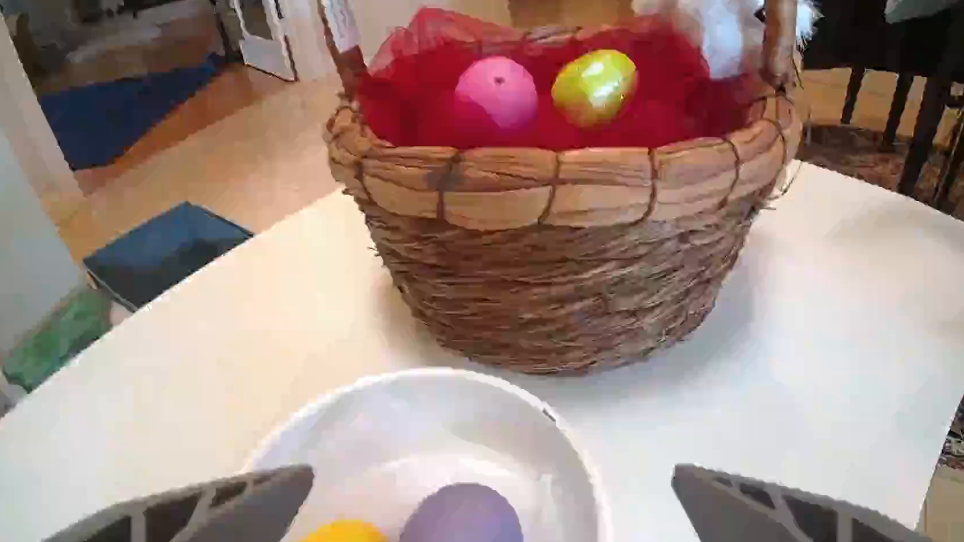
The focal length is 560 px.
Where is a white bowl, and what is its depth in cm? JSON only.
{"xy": [560, 450], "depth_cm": 20.7}
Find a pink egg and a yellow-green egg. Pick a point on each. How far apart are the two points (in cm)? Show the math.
Pink egg: at (497, 93), depth ≈ 24.5 cm
Yellow-green egg: at (594, 85), depth ≈ 25.8 cm
Difference in the image plane ≈ 4.7 cm
Depth difference = 25.8 - 24.5 = 1.3 cm
Straight-line distance = √(difference in the image plane² + depth difference²) = √(4.7² + 1.3²) = 4.9 cm
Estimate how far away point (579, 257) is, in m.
0.231
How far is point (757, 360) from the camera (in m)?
0.293
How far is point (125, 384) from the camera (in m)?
0.316
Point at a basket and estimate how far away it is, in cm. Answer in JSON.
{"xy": [560, 270], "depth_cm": 23.5}
